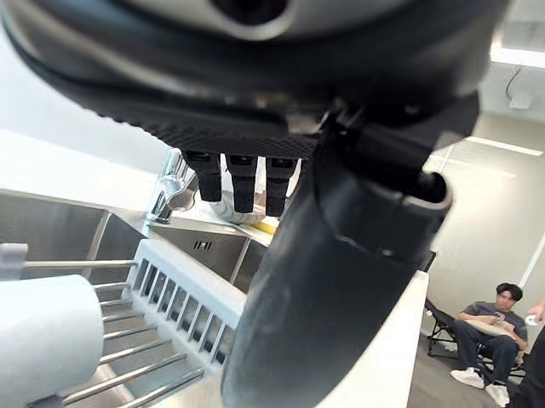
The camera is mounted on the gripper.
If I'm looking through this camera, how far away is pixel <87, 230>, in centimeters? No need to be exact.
42 centimeters.
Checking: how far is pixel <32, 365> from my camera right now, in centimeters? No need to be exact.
12 centimeters.
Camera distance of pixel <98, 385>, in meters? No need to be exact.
0.15 meters.
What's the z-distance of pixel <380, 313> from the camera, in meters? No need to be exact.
0.06 meters.
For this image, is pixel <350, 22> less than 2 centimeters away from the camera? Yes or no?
No.
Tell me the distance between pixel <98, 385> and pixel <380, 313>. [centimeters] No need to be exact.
18 centimeters.
